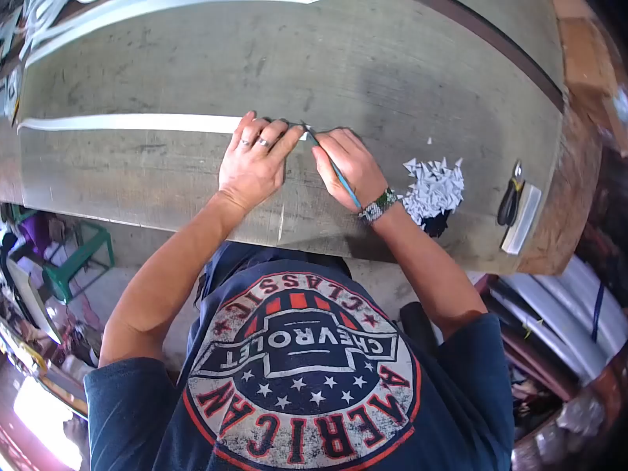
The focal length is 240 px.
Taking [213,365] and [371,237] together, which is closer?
[213,365]

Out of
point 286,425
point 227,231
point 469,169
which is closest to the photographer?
point 286,425

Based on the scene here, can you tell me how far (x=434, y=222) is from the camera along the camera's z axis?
1.425ft

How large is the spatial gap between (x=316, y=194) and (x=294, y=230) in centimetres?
7.4

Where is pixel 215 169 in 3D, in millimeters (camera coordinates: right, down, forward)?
(-159, -107, 359)

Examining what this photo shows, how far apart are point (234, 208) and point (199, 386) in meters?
0.24

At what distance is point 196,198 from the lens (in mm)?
376

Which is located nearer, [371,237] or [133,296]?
[133,296]

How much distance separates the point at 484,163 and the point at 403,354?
1.307 ft

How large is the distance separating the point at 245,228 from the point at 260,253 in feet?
0.31

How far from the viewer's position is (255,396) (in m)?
0.15

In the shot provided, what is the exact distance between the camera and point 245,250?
0.49m

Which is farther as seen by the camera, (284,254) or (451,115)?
(284,254)

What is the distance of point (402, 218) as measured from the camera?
1.063 feet

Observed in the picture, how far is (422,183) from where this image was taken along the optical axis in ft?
1.30

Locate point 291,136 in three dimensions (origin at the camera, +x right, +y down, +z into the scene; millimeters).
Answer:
(-31, -141, 323)

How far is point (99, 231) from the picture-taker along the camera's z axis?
1.17 meters

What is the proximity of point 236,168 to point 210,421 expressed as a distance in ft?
1.00

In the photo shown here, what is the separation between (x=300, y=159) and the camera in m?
0.37

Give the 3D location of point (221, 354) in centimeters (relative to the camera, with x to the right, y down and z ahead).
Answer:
(-9.0, 12.0, 20.8)

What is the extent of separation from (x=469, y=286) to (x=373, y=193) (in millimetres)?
188

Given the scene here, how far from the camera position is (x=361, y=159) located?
0.30 meters

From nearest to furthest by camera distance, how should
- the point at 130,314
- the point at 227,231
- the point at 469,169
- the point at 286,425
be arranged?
the point at 286,425, the point at 130,314, the point at 227,231, the point at 469,169
